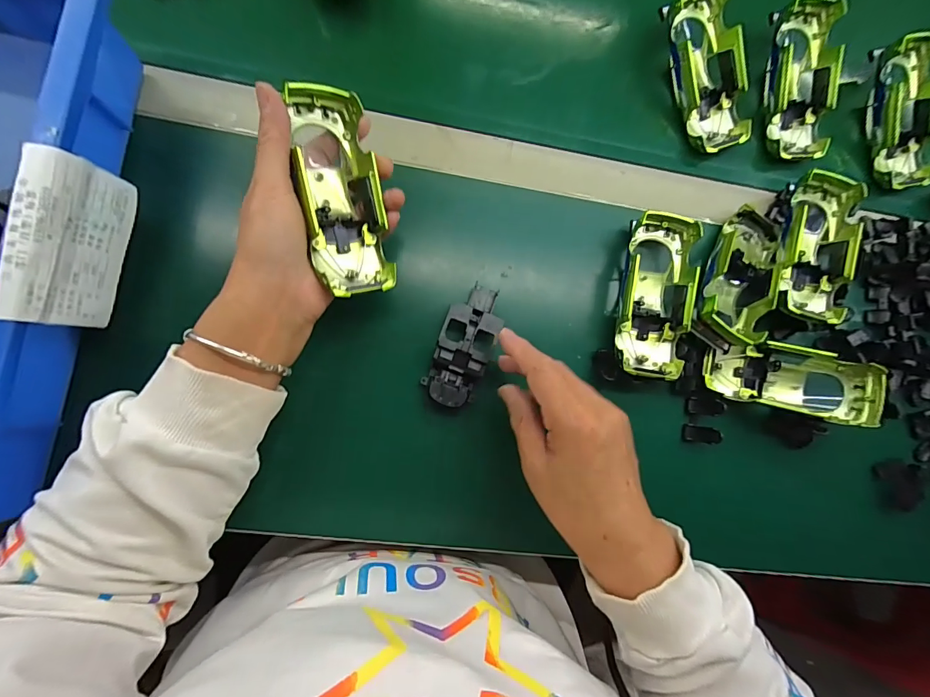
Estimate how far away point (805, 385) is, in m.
0.33
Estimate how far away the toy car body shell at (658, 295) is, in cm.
34.0
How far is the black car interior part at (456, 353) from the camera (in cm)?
32.6
